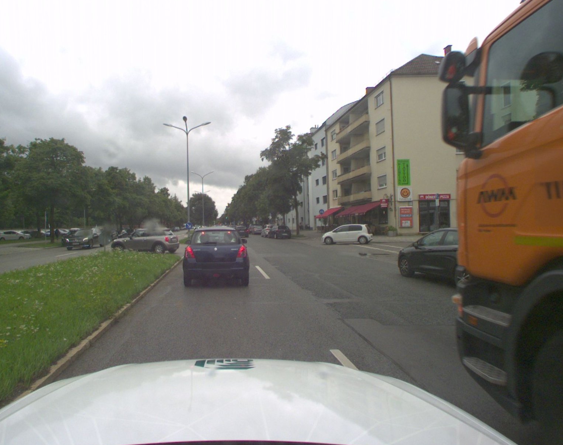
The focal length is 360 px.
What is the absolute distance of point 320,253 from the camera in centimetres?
2022

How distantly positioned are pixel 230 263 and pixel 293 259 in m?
7.39

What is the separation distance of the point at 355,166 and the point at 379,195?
727 cm

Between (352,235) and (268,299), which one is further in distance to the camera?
(352,235)

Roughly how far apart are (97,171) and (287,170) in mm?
24539

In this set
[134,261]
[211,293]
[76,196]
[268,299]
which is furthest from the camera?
[76,196]

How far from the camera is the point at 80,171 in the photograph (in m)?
33.4

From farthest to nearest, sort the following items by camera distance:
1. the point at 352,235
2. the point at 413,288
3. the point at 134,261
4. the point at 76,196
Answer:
the point at 76,196 > the point at 352,235 > the point at 134,261 > the point at 413,288

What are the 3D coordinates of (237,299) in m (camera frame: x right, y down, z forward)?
(-1.06, 1.81, 8.44)

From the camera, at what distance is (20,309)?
4.95m

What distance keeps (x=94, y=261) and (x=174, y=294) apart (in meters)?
6.30

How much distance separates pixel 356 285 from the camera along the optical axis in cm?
937

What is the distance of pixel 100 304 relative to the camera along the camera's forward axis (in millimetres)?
5187

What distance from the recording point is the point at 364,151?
41695 millimetres

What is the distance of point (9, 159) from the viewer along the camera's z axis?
38126 millimetres

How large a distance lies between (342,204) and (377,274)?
3797 centimetres

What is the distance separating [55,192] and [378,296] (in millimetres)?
36808

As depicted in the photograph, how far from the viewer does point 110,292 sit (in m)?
6.05

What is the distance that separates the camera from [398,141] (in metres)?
35.3

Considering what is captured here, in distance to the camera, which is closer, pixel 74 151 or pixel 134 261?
pixel 134 261

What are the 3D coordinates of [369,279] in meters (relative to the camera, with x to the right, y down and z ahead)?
(2.35, 1.55, 10.41)

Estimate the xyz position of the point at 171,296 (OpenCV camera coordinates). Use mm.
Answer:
(-2371, 1583, 7433)
